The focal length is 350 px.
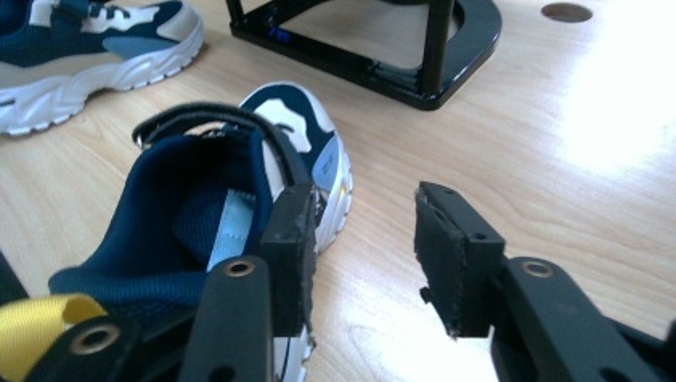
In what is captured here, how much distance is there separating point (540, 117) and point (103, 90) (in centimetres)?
40.7

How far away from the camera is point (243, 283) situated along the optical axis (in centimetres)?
6.4

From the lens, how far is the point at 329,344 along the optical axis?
178 millimetres

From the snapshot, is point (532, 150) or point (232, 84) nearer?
point (532, 150)

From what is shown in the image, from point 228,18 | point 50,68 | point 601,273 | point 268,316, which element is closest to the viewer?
point 268,316

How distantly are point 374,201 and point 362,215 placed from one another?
0.014 meters

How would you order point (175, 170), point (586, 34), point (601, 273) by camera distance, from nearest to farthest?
point (175, 170), point (601, 273), point (586, 34)

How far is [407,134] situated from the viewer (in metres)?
0.274

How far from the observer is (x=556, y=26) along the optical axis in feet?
1.185

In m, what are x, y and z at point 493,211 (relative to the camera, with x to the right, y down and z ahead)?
(0.099, 0.013, 0.221)

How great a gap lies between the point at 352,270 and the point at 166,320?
148 mm

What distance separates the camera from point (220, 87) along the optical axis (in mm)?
337

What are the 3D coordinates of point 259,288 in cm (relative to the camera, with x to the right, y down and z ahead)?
(-1.4, 1.8, 6.3)

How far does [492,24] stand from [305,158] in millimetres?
276

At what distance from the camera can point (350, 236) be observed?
0.218 meters

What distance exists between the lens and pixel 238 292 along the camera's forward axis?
6.2 cm

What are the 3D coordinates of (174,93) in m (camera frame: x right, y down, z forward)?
(-0.159, -0.094, 0.336)

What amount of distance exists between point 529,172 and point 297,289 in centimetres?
22.0

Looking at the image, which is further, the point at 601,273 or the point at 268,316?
the point at 601,273

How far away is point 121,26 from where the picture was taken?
0.317 m

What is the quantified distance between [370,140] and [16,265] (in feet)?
0.833

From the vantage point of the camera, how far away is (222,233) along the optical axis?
0.508 feet

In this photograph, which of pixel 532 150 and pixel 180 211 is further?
pixel 532 150
